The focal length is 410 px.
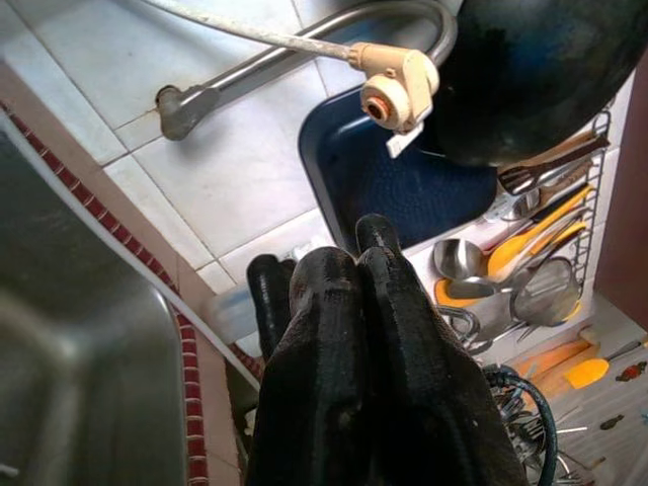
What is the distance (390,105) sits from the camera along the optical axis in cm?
30.4

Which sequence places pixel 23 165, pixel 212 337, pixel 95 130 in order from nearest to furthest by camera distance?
pixel 23 165
pixel 95 130
pixel 212 337

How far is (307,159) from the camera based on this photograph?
0.539m

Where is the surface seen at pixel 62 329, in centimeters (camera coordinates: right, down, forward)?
(-29.9, 9.9, 45.8)

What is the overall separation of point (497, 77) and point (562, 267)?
0.588 metres

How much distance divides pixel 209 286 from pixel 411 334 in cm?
59.2

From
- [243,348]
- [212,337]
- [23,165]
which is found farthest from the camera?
[243,348]

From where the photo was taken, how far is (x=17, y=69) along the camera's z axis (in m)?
0.384

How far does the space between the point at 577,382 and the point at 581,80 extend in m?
0.839

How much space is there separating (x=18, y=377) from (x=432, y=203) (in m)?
0.540

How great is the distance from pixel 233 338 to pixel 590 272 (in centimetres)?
84.4

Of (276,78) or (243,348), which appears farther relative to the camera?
(243,348)

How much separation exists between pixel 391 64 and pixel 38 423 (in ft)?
1.564

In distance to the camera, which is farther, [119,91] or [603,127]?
[603,127]

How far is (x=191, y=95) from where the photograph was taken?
39.2 centimetres

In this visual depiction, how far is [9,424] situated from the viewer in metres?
0.390

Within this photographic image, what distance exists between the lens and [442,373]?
5.9 centimetres

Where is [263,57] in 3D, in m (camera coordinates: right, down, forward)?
(-0.065, -0.196, 0.426)

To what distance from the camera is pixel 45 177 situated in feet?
1.177

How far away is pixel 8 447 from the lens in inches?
14.90

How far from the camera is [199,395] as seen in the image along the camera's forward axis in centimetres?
43.3

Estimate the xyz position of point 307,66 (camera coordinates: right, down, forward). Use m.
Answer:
(-0.022, -0.206, 0.471)
